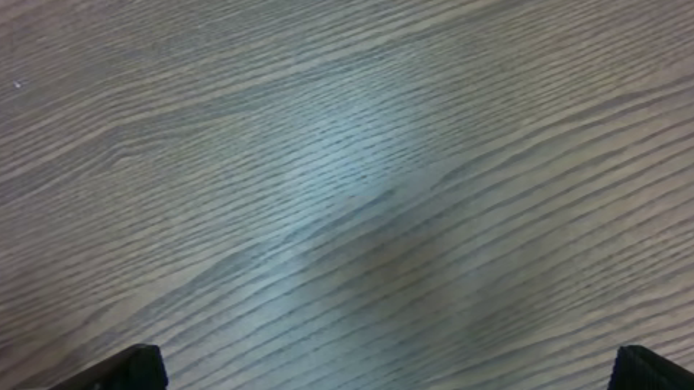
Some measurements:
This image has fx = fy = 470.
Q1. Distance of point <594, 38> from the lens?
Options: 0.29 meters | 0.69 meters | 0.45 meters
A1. 0.29 meters

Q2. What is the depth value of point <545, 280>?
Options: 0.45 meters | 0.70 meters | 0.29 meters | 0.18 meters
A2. 0.29 meters

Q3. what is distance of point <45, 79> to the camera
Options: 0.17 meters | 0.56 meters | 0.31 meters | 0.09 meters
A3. 0.31 meters

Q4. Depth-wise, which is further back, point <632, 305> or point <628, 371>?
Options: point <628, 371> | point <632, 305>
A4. point <632, 305>

